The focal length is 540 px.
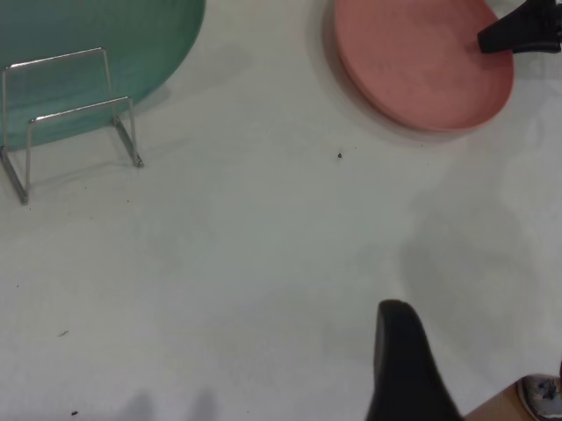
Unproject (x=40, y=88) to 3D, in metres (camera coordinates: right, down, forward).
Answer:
(-0.174, -0.091, 0.384)

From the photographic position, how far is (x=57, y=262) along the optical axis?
374 millimetres

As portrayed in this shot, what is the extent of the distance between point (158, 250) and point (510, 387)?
31.6 cm

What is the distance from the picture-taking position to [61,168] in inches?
15.61

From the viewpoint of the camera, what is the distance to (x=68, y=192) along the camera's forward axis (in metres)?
0.39

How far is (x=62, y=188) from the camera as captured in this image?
392mm

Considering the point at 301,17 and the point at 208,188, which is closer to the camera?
the point at 208,188

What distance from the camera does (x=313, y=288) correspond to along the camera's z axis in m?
0.43

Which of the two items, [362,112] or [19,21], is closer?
[19,21]

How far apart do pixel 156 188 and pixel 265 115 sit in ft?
0.39

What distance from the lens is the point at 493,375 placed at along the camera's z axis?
0.46m

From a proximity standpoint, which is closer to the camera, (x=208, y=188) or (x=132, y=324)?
(x=132, y=324)

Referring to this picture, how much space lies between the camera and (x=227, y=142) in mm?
450

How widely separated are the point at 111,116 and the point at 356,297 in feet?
0.79

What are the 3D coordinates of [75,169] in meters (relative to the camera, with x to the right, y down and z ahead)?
(-0.156, -0.035, 0.400)

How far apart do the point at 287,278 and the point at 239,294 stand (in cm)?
4.2

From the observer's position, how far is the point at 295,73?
19.56 inches

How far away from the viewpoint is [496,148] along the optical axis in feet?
1.80

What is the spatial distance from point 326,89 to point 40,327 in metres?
0.31

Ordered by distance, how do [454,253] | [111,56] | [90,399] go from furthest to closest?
[454,253] → [111,56] → [90,399]

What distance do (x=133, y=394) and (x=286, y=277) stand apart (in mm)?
140

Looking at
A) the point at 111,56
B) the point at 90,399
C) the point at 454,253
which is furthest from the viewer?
the point at 454,253

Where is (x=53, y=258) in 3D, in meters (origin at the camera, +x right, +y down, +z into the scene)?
(-0.161, 0.029, 0.374)
